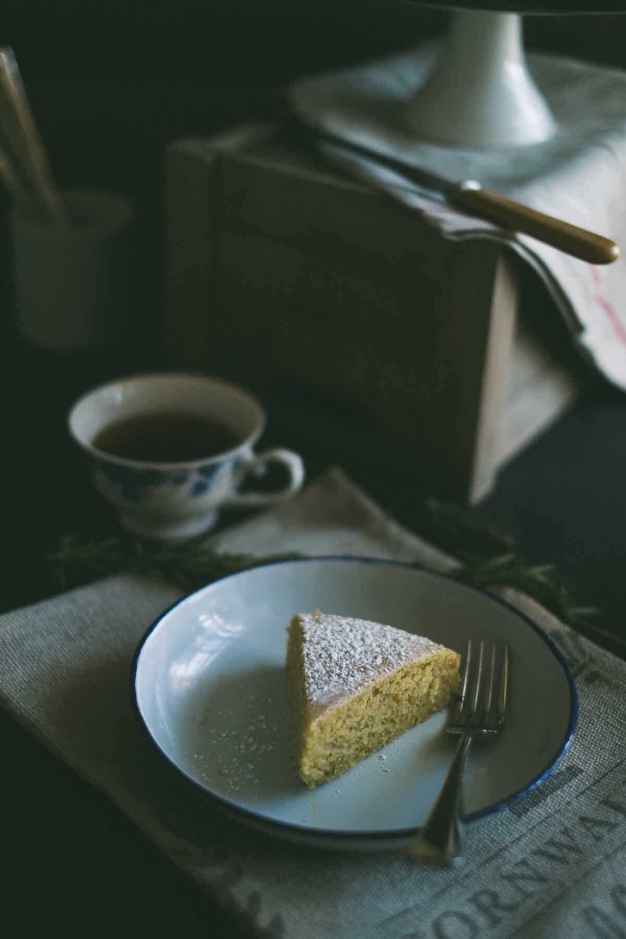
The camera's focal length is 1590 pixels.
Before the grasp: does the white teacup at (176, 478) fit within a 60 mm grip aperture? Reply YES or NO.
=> NO
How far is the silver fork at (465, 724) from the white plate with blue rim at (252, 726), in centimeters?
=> 9.7 cm
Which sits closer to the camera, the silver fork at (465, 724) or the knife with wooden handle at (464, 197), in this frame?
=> the silver fork
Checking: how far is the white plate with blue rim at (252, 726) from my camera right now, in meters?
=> 0.728 m
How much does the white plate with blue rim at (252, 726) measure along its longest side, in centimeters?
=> 20.4 cm
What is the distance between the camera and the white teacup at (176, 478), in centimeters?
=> 83.0 cm
